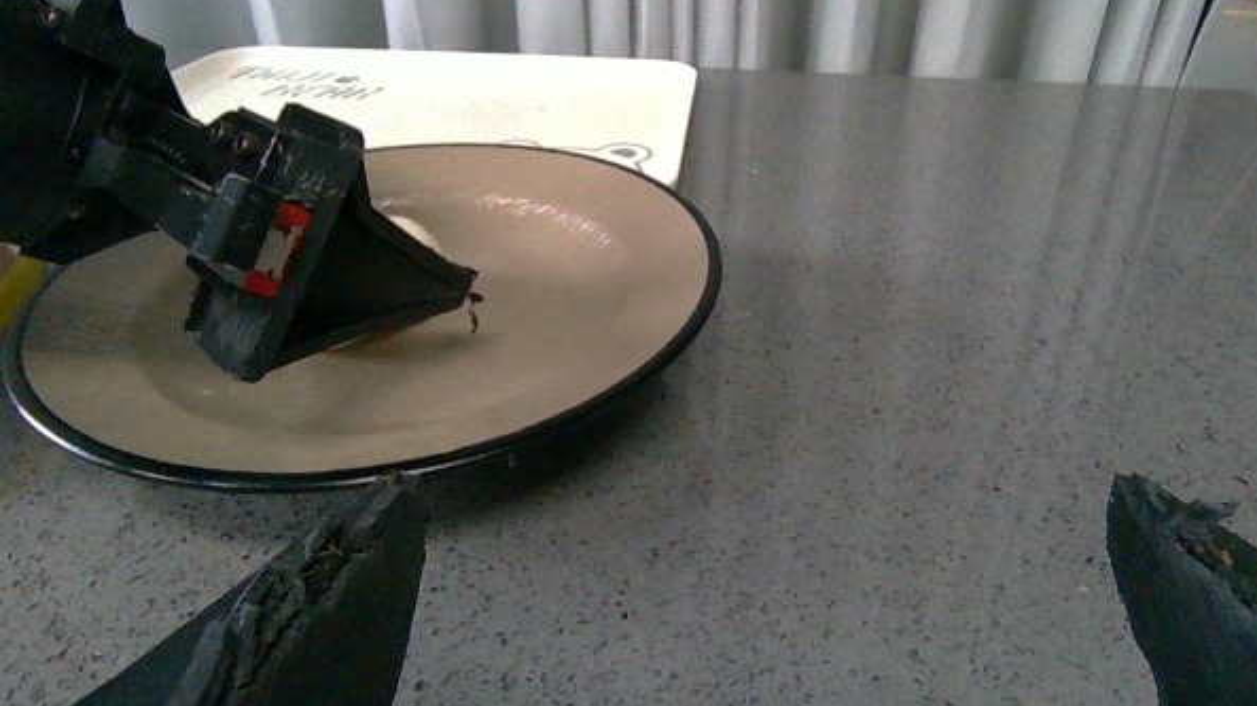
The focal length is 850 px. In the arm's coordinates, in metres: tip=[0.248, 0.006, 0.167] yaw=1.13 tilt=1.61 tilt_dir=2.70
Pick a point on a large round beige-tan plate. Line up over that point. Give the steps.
Large round beige-tan plate: at (596, 261)
Going straight down, the gripper lands: below the image
Error right in the image ~ -0.042 m
Error up in the image ~ 0.220 m
Image right, in the arm's axes = (cos(yaw), sin(yaw)) = (cos(1.13), sin(1.13)) = (0.427, 0.904)
Image up, in the arm's axes = (-sin(yaw), cos(yaw)) = (-0.904, 0.427)
Move = error right * image right + error up * image up = -0.042 * (0.427, 0.904) + 0.220 * (-0.904, 0.427) = (-0.217, 0.056) m
Goal = tip + move = (0.248, 0.006) + (-0.217, 0.056) = (0.031, 0.062) m
Distance to move = sqrt((-0.217)**2 + 0.056**2) = 0.224 m
Lined up before moving (within 0.02 m)? 0.224 >= 0.02, so no
